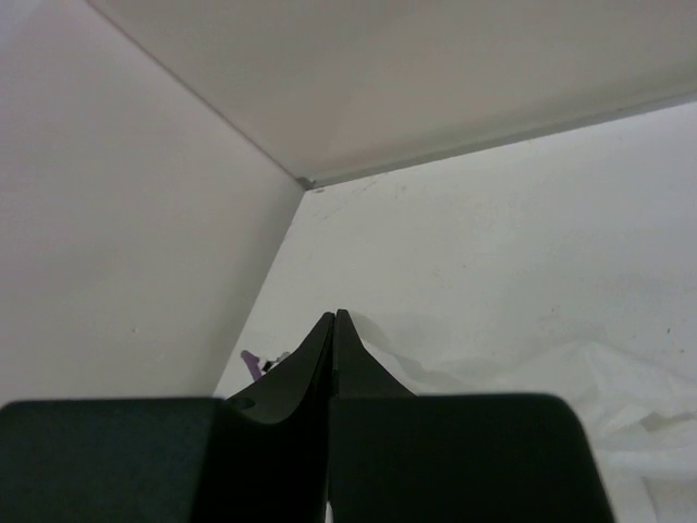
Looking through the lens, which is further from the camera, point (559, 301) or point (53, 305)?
point (53, 305)

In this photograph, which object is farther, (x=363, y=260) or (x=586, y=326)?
(x=363, y=260)

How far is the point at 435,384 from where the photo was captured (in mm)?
501

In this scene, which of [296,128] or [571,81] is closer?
[571,81]

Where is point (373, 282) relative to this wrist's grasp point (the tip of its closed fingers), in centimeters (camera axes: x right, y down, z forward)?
(4.0, 0.7, 51.2)

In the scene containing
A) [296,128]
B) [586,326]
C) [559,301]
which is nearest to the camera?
[586,326]

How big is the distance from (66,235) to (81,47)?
0.320 m

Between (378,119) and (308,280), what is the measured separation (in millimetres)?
304

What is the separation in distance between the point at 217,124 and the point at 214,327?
42.3cm

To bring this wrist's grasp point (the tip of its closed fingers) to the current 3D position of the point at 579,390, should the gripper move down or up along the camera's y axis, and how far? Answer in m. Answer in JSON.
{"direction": "down", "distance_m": 0.097}

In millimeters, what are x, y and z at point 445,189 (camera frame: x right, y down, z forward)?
(146, -117, 656)

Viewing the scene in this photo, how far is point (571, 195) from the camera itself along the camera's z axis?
0.505m

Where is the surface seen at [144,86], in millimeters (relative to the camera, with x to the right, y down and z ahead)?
(-383, -332, 788)

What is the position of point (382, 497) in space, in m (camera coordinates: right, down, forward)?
(0.002, 0.016, 0.029)

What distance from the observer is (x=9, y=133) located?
64.9cm

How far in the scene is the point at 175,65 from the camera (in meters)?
0.782

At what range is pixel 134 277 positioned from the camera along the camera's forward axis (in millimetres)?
779

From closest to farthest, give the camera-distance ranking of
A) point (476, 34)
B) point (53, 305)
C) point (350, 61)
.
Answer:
1. point (476, 34)
2. point (350, 61)
3. point (53, 305)

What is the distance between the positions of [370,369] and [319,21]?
59.2 centimetres

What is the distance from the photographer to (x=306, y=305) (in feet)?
2.446

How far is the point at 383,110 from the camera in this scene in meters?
0.689

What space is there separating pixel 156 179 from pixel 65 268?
22.3 centimetres

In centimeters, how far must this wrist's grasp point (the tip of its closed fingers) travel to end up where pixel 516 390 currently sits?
35.1

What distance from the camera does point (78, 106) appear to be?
0.713 meters

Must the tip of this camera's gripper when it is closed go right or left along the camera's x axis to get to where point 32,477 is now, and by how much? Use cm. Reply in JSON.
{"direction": "left", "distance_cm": 1.8}

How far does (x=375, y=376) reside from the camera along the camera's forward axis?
90mm

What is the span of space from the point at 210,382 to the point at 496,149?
0.698 meters
